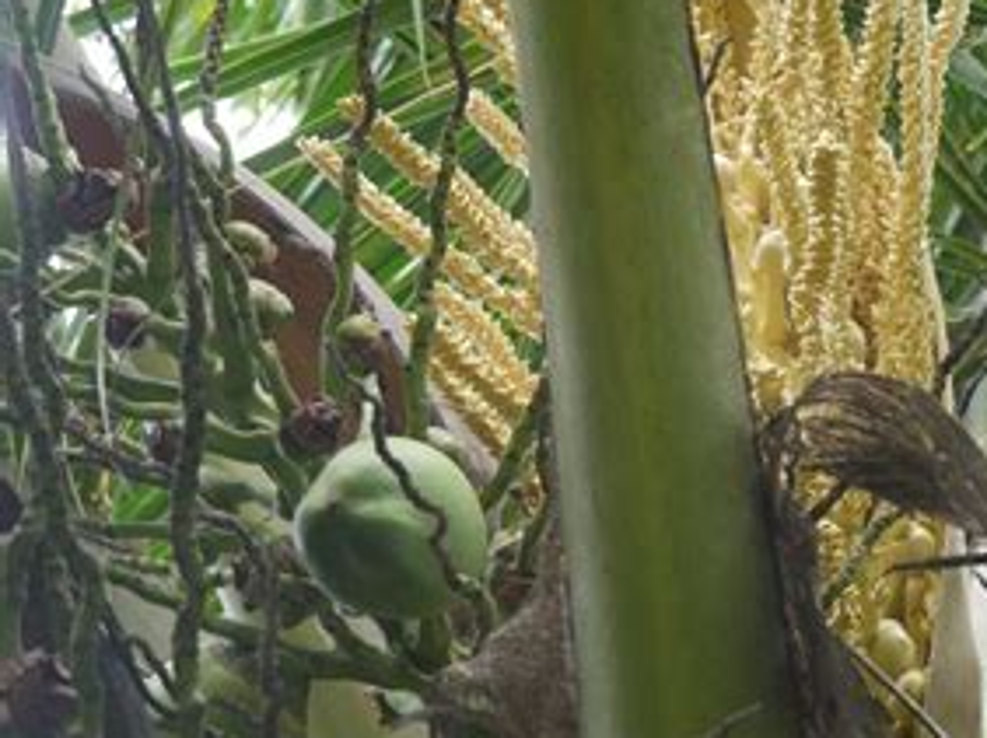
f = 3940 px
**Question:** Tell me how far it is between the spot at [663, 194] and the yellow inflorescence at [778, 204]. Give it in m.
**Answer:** 0.33 metres

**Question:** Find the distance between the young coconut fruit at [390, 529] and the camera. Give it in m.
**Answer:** 2.06 metres

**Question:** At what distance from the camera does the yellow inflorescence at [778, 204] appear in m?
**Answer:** 2.52 metres

